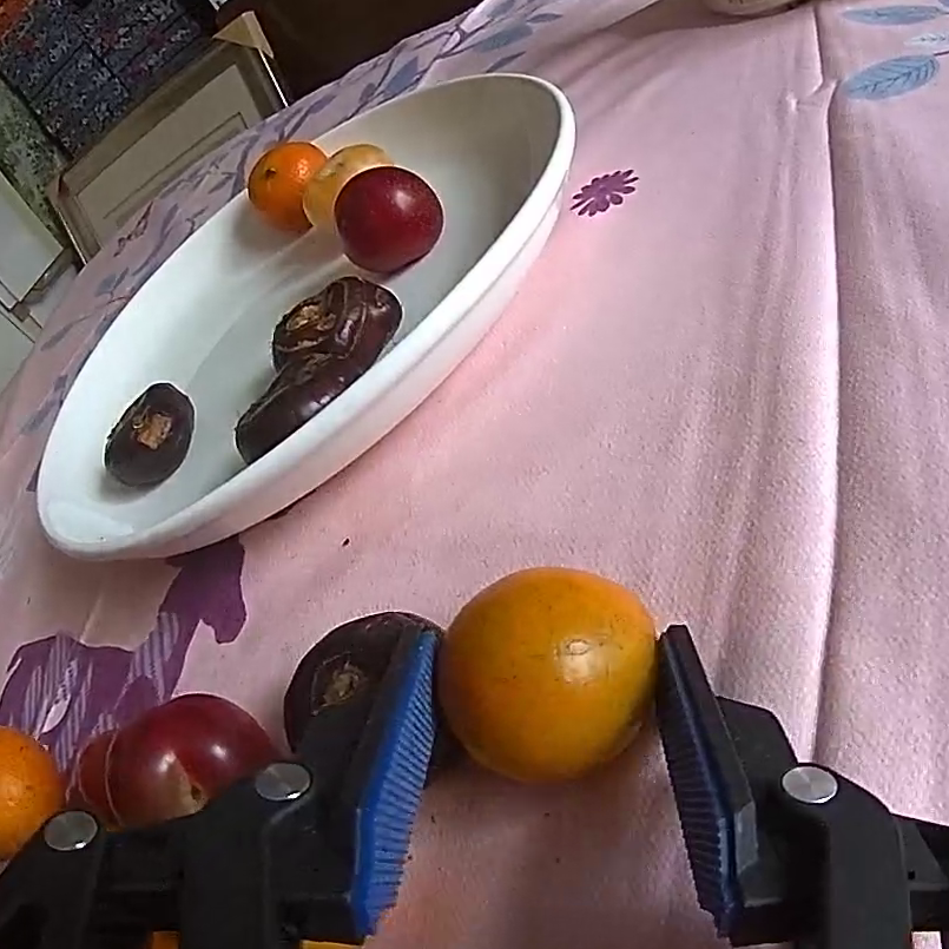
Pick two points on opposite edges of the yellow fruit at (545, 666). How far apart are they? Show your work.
True size ~ 3.5 cm
Endpoints: (542, 781), (548, 569)
Size in the image = sqrt((548 - 542)**2 + (781 - 569)**2) = 212 px
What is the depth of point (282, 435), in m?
0.18
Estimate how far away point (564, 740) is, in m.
0.10
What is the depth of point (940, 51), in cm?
20.4
